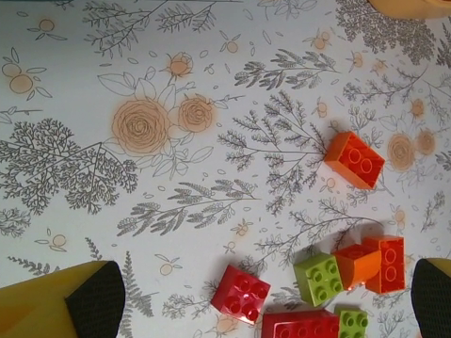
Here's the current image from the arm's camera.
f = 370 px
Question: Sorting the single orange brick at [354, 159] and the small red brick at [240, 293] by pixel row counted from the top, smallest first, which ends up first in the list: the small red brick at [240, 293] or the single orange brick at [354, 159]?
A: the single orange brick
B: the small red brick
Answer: A: the single orange brick

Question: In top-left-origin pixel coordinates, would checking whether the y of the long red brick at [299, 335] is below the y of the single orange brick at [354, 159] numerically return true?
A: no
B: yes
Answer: A: no

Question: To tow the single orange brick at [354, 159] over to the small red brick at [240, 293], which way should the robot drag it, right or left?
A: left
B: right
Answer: A: left

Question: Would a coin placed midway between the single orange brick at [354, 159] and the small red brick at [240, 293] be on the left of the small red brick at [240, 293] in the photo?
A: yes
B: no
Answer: B: no

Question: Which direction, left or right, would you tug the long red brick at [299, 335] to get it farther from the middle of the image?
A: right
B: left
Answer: A: right

